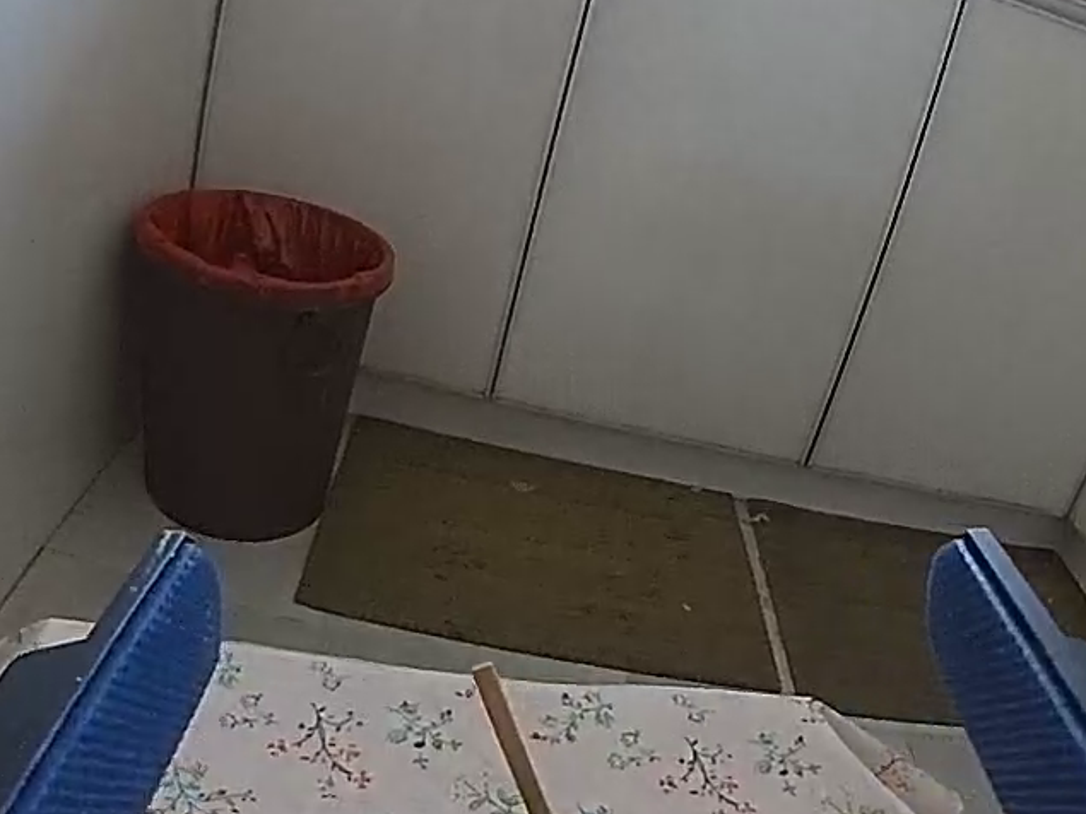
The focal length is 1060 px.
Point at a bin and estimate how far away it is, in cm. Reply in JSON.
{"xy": [262, 288], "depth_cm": 89.0}
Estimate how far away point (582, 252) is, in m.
1.196
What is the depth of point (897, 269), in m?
1.201
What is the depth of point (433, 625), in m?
0.978
